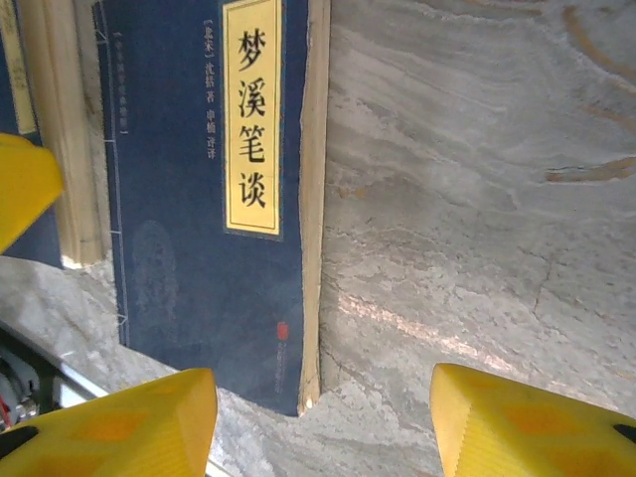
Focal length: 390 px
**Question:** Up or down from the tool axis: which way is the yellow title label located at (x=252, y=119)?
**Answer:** up

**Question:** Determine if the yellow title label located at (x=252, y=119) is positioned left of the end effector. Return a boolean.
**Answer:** true

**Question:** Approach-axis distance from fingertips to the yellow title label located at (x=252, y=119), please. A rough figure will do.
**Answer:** ~9 cm

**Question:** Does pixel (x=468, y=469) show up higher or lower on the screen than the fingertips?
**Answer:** lower

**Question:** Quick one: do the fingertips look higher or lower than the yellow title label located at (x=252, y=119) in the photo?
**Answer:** lower

